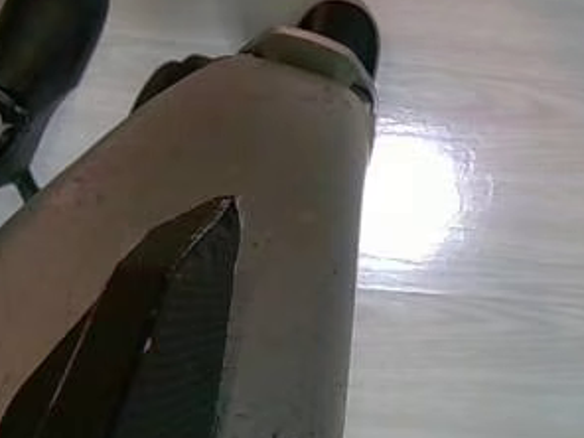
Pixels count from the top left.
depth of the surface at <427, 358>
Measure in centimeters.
64.6 centimeters
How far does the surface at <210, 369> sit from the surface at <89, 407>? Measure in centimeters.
2.5 centimeters
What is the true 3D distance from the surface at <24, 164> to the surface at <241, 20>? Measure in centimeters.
18.6 centimeters
